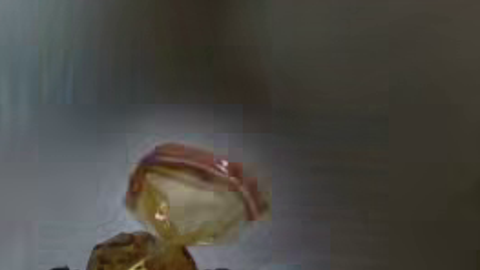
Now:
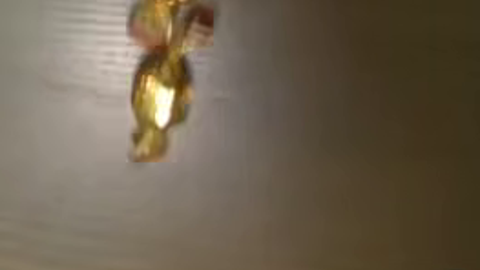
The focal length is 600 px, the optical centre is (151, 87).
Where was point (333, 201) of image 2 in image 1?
out of view
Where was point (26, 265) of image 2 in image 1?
out of view
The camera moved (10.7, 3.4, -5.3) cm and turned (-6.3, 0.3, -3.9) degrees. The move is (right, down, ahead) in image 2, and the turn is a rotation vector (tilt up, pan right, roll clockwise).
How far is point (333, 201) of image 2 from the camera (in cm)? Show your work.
Same point in image 1: out of view, so can't triangulate
Depth by eye ≈ 24.3 cm
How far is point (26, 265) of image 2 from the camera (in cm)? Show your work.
Same point in image 1: out of view, so can't triangulate
Depth by eye ≈ 25.5 cm
